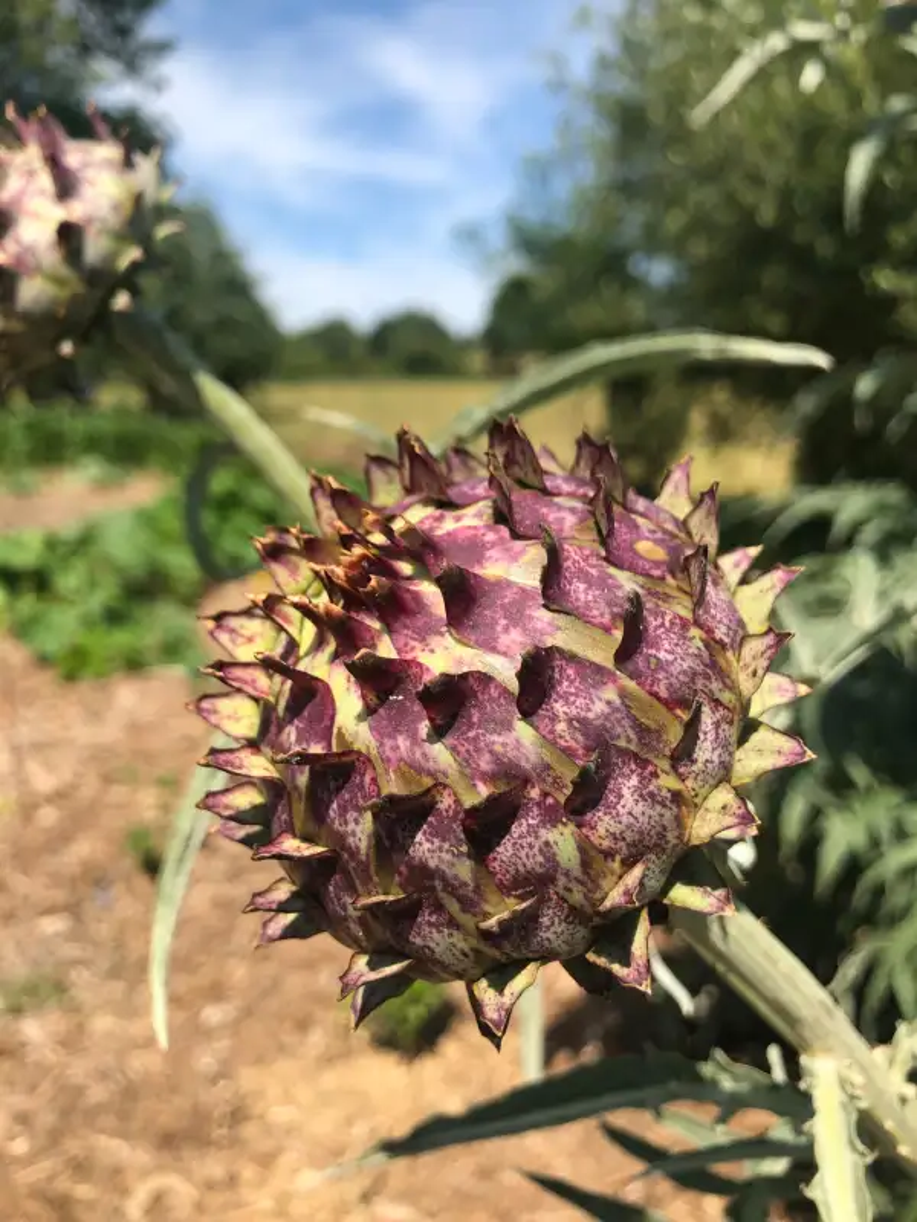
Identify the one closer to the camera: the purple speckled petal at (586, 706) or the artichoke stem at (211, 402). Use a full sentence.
Out of the purple speckled petal at (586, 706) and the artichoke stem at (211, 402), closest to the camera is the purple speckled petal.
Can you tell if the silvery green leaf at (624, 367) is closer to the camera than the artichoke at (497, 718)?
no
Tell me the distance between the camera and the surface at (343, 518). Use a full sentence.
In this image, the depth of the surface at (343, 518) is roughly 25.3 centimetres.
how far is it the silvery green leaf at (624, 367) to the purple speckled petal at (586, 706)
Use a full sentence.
The distance separating the silvery green leaf at (624, 367) and the purple speckled petal at (586, 706) is roughly 10.4 centimetres.
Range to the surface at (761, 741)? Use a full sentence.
The surface at (761, 741) has a depth from the camera of 24.2 centimetres.
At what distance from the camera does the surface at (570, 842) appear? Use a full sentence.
The z-distance from the camera to the surface at (570, 842) is 23.3 centimetres.
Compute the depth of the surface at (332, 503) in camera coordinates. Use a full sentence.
From the lens, the surface at (332, 503) is about 25.3 centimetres away.
